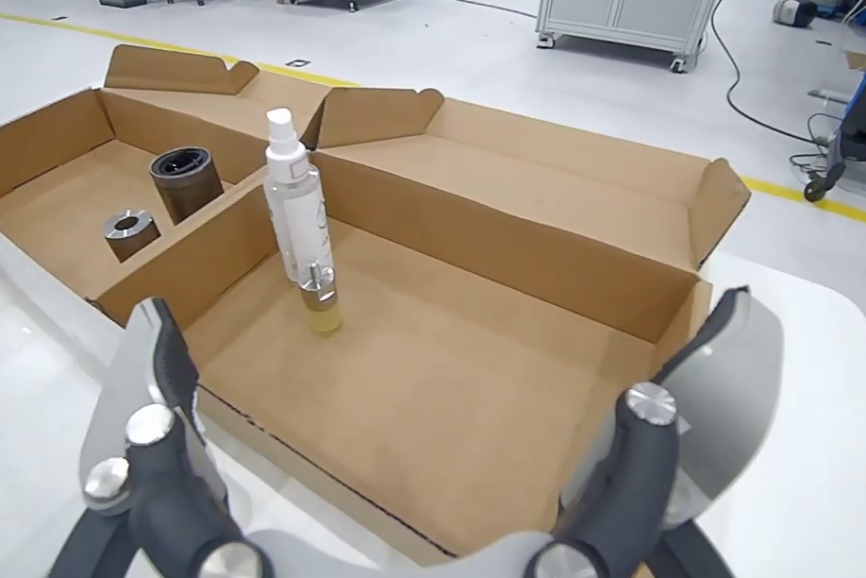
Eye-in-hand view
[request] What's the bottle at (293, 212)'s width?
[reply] That'd be about 37 millimeters.
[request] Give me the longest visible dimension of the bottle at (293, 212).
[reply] My estimate is 116 millimeters.
